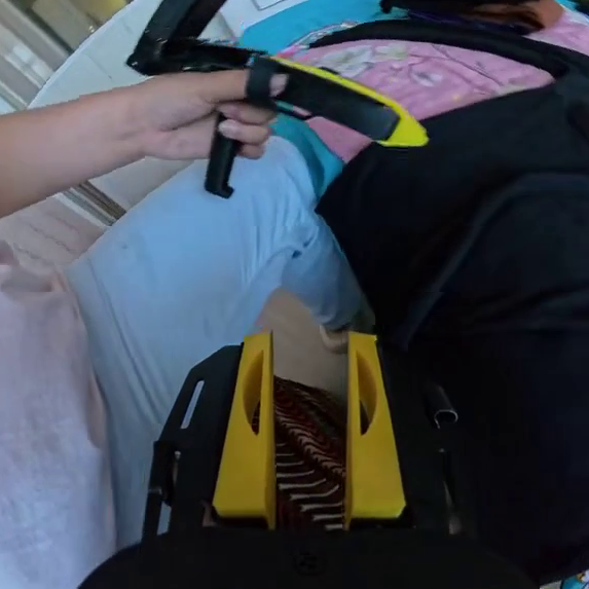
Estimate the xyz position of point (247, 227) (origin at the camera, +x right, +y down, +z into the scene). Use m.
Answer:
(-0.051, -0.072, 0.305)

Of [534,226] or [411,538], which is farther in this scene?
[534,226]

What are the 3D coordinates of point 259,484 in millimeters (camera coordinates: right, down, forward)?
(-9, 44, 58)

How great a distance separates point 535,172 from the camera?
19.5 cm

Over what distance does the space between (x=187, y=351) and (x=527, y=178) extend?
35.1cm

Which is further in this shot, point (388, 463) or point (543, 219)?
point (543, 219)

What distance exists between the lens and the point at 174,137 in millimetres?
195

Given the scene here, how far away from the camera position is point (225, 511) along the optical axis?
52mm

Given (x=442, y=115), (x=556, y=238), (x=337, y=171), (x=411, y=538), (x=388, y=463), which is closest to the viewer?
(x=411, y=538)

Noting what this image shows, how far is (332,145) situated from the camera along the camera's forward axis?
36.9 cm

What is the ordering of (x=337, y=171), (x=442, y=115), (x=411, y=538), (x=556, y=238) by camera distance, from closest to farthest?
(x=411, y=538), (x=556, y=238), (x=442, y=115), (x=337, y=171)

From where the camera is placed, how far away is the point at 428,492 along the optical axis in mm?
53

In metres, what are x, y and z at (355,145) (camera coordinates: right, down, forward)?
(0.075, -0.194, 0.346)

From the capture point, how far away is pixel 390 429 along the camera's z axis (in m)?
0.070

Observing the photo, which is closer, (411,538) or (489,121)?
(411,538)

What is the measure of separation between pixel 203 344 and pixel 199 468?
217mm

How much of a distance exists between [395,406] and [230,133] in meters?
0.203

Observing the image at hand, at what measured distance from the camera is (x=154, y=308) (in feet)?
0.865

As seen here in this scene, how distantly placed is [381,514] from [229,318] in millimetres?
257

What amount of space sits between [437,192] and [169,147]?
23.8 cm

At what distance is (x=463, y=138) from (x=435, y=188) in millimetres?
65

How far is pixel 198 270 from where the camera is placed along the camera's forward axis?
279 millimetres

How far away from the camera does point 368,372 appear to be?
9.2cm
